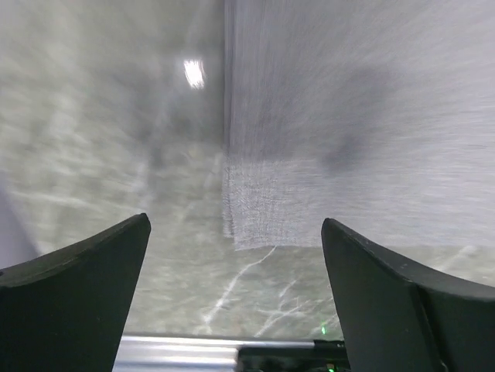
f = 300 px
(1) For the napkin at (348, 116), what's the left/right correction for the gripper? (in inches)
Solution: Just about 2.3 in to the right.
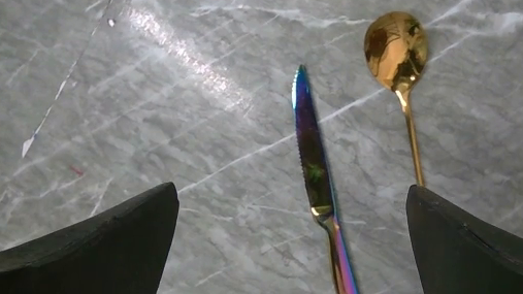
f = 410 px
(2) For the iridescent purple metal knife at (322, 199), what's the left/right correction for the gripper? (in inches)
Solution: Just about 0.7 in to the right.
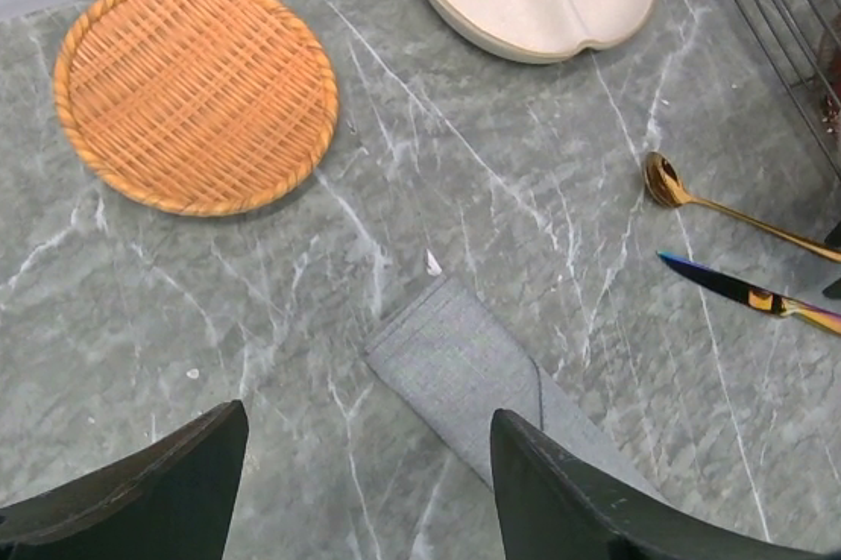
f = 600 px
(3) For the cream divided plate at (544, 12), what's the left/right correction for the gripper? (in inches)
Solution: Just about 4.7 in to the right.
